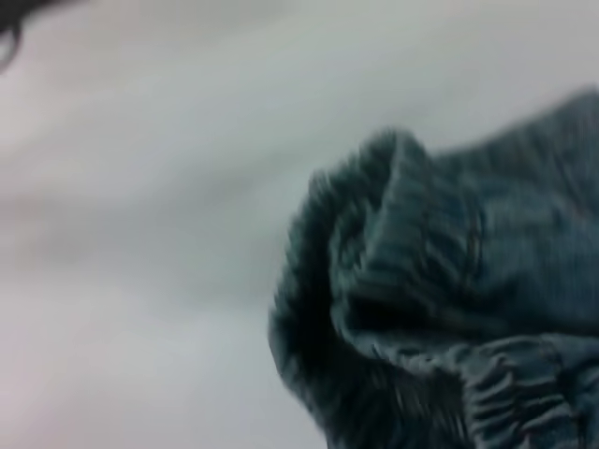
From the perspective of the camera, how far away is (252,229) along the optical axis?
0.336m

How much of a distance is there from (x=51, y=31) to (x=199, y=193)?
0.751ft

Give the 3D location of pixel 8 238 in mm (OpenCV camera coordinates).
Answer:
(-197, 8, 379)

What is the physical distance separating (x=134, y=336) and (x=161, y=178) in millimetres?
106

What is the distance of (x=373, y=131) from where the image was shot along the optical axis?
346 millimetres

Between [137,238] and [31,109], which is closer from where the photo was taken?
[137,238]

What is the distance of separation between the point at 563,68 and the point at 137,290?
0.281m

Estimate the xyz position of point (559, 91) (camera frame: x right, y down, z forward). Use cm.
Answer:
(14.5, -7.7, 32.6)

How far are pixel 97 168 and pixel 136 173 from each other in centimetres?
3.1

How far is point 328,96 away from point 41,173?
208mm

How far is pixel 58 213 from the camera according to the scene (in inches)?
14.91

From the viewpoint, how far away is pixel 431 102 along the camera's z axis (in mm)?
346

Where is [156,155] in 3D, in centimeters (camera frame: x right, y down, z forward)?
(-10.0, -4.7, 38.1)

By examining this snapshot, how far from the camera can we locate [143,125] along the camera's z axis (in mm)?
397

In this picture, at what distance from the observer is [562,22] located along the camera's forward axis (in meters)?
0.349

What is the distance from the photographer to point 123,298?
335 mm

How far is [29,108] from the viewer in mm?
434

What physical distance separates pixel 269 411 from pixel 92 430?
9.7 cm

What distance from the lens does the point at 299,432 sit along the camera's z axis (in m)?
0.274

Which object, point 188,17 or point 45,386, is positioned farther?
point 188,17

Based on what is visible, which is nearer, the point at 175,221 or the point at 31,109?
the point at 175,221
